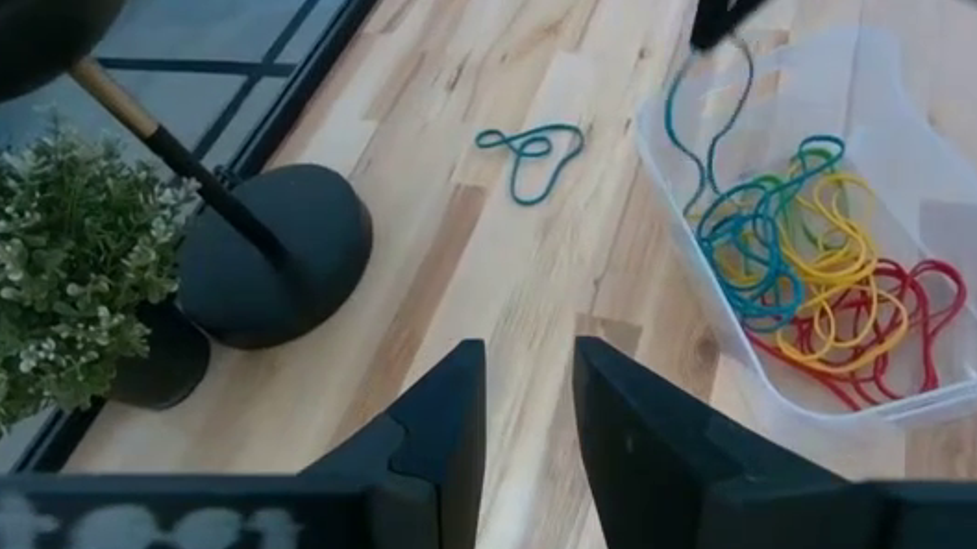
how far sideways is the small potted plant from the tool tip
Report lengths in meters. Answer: left by 0.23 m
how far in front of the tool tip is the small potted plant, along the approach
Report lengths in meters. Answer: 0.17 m
